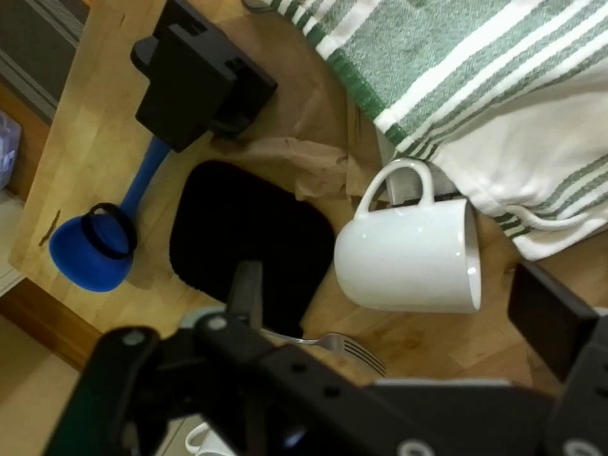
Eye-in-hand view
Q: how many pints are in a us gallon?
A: there are 8 pints in a us gallon.
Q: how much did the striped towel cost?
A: i can't tell its price from the photo.
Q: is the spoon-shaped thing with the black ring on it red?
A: no, it's blue.
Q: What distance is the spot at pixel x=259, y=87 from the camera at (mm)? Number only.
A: 355
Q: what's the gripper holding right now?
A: it doesn't look like it's holding anything.
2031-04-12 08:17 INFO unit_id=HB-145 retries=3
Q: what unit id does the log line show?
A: the unit id is HB-145.
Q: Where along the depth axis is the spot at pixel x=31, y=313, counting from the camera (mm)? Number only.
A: 2248
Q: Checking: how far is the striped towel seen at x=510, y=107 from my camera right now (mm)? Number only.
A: 301
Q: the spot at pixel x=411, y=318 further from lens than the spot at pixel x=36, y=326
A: No
